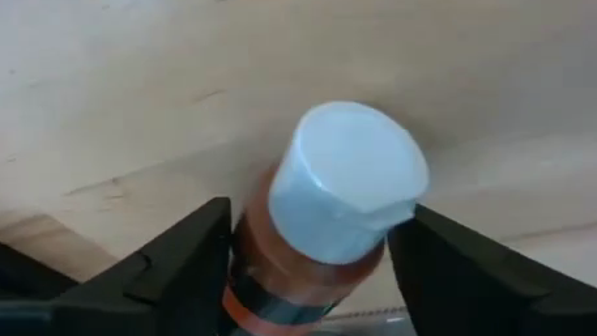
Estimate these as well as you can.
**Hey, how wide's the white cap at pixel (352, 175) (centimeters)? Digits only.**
2.7

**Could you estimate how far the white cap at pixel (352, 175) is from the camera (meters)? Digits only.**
0.077

